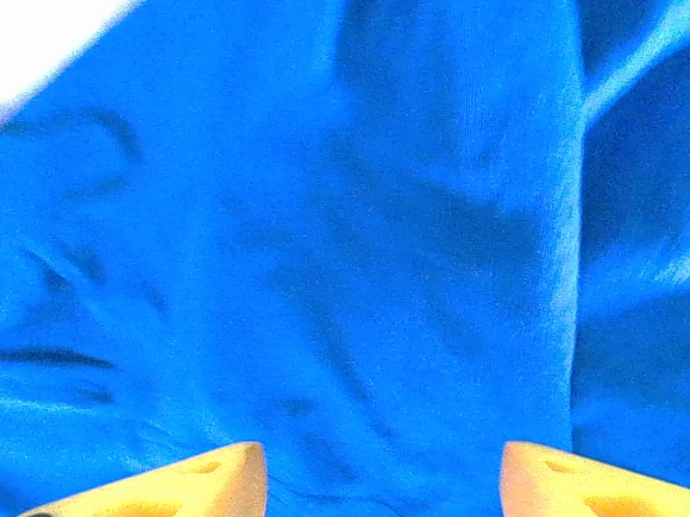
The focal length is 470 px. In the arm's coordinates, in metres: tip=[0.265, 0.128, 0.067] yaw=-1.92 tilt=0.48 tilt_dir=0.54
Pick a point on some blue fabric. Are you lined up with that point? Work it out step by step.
Blue fabric: at (382, 239)
Where the gripper would land: (454, 372)
Offset right in the picture: about -0.024 m
Offset up in the picture: about 0.042 m
Picture right, in the arm's axes = (cos(yaw), sin(yaw)) = (cos(-1.92), sin(-1.92)) = (-0.342, -0.940)
Picture up, in the arm's axes = (-sin(yaw), cos(yaw)) = (0.940, -0.342)
Move = offset right * picture right + offset up * picture up = -0.024 * (-0.342, -0.940) + 0.042 * (0.940, -0.342) = (0.048, 0.008) m
New position = tip + move = (0.265, 0.128) + (0.048, 0.008) = (0.313, 0.136) m
Length of the move = sqrt(0.048^2 + 0.008^2) = 0.049 m
Lined up (within 0.02 m)? 0.049 >= 0.02, so no
